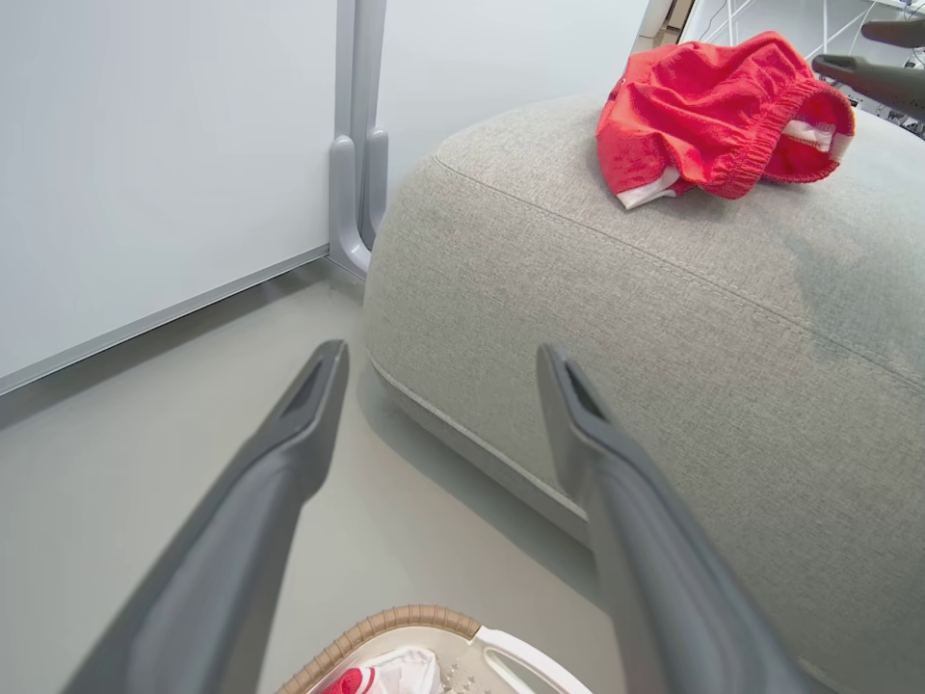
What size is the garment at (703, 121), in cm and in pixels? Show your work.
Actual span ≈ 16.1 cm
Opposite edges: (596, 136), (847, 102)
Span in the image = √((847 − 596)² + (136 − 102)²) = 253 px
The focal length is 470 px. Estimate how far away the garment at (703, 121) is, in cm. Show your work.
Depth = focal length × actual span ÷ span in the image = 470 × 16.1 ÷ 253 = 29.9 cm
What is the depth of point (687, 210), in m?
0.314
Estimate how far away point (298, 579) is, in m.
0.418
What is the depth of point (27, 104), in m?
0.356
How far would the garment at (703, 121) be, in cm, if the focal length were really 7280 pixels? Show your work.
Depth = focal length × actual span ÷ span in the image = 7280 × 16.1 ÷ 253 = 463.3 cm
